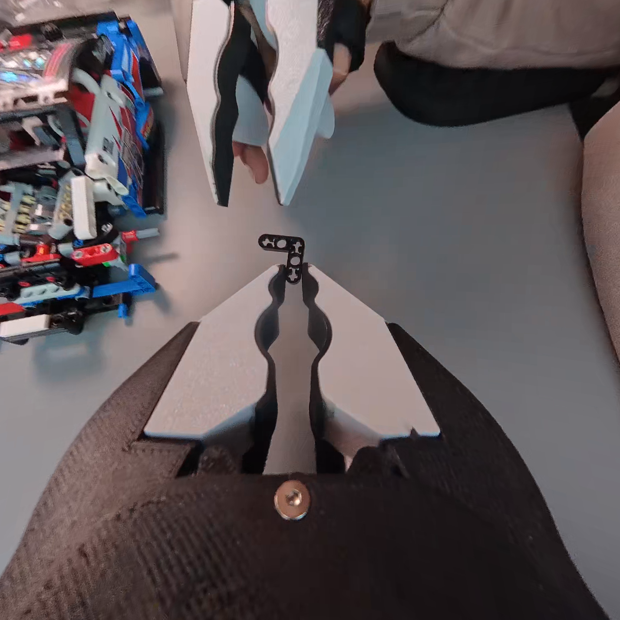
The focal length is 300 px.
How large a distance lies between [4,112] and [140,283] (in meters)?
0.125

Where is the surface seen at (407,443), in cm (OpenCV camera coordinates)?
(2.0, 2.8, 6.6)

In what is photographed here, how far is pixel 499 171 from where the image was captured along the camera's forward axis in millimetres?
225

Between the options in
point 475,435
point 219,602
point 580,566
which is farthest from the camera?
point 580,566

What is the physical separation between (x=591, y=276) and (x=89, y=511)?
0.851 feet

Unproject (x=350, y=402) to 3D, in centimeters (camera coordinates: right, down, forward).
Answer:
(0.9, 2.2, 7.3)

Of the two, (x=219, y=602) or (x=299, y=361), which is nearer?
(x=219, y=602)

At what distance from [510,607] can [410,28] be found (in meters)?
0.297

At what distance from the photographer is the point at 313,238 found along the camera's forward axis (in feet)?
0.674

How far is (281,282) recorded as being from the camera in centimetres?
12.3

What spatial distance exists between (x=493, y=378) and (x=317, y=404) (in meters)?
0.136

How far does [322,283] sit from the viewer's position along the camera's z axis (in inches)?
4.57

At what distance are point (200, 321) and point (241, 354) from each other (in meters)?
0.021

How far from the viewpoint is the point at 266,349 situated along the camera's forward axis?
0.108 meters

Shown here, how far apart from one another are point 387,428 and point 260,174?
178 mm

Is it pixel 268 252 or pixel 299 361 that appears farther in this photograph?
pixel 268 252

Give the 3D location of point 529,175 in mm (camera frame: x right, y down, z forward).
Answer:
(160, -99, 223)

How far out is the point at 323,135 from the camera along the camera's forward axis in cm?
16.5

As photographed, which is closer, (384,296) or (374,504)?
(374,504)

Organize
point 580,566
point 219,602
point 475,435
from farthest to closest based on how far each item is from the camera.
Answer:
point 580,566, point 475,435, point 219,602

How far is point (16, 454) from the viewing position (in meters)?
0.155

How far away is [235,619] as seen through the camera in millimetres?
40

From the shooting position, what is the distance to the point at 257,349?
0.281 feet
